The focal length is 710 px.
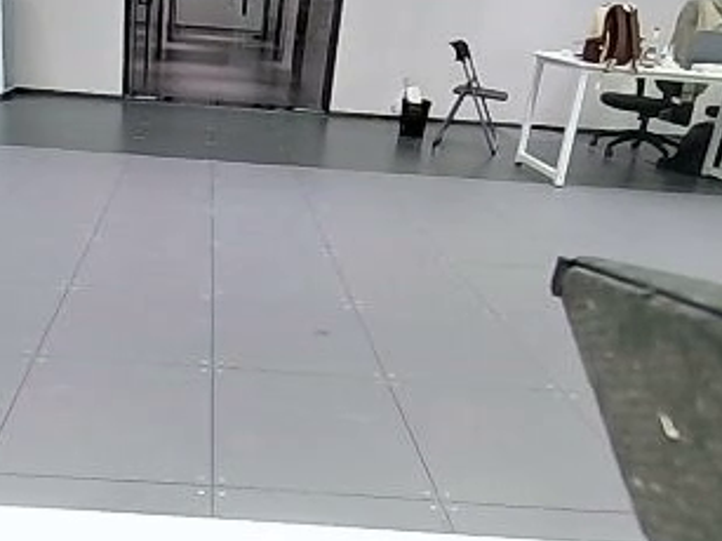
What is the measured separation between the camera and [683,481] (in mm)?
83

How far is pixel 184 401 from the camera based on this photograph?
1.54m

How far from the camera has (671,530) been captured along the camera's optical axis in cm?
8.6

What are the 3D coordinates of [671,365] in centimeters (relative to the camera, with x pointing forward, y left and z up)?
(8.3, -3.2, -1.0)

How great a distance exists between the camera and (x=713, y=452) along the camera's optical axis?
3.10 inches

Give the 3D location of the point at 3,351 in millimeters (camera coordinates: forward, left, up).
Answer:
(1586, 842, -198)

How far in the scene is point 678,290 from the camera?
8.3cm

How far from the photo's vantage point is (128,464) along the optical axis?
4.322 feet

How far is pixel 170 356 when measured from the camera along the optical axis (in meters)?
1.70

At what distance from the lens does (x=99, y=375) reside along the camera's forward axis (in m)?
1.57

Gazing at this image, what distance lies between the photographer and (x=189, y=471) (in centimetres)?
133.9
